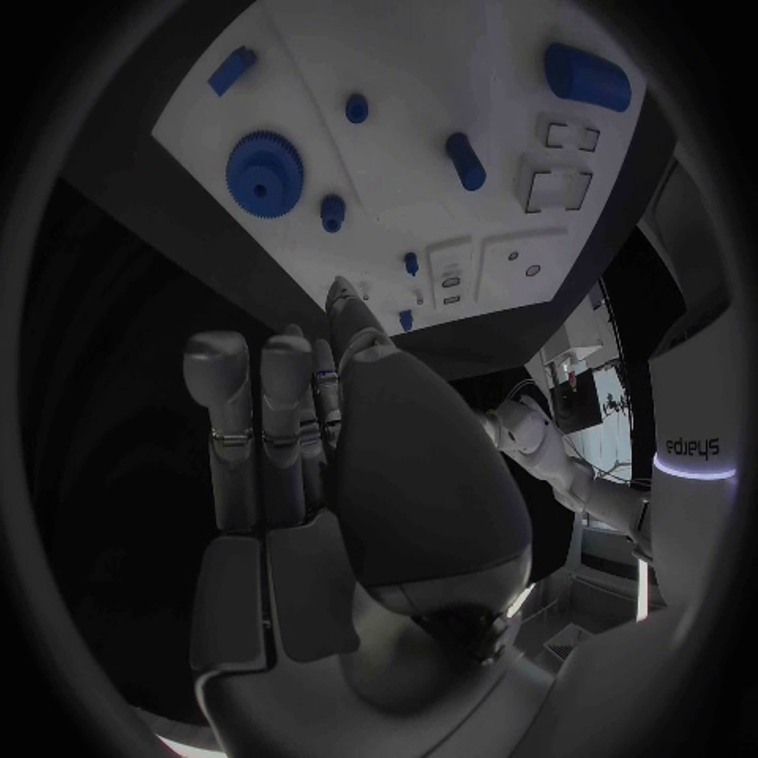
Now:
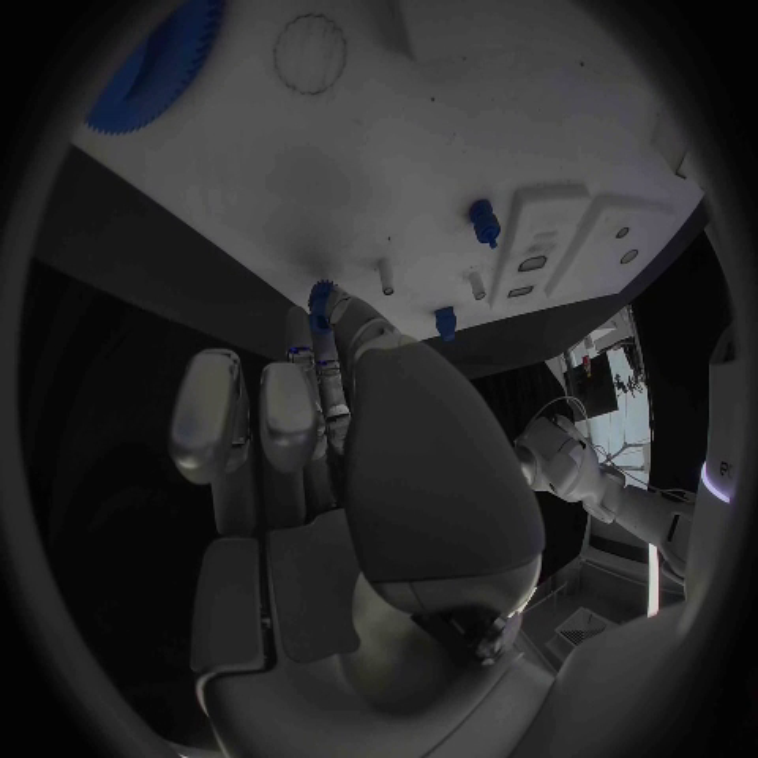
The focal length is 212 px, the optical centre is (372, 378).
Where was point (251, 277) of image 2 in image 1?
[294, 285]
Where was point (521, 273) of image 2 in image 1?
[446, 288]
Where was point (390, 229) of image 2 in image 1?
[365, 268]
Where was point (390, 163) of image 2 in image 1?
[362, 242]
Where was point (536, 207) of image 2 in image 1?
[438, 253]
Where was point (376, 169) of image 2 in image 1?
[356, 244]
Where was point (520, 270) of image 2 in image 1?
[444, 286]
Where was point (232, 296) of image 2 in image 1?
[280, 294]
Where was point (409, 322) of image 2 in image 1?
[383, 320]
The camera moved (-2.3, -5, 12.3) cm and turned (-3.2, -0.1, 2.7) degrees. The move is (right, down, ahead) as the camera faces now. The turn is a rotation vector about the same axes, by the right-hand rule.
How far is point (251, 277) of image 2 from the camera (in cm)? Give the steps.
Same point in image 1: (294, 285)
Lens distortion: too large to triangulate
Depth by eye ~ 12.0 cm
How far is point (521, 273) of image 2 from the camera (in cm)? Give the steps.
Same point in image 1: (446, 288)
Lens distortion: too large to triangulate
Depth by eye ~ 13.6 cm
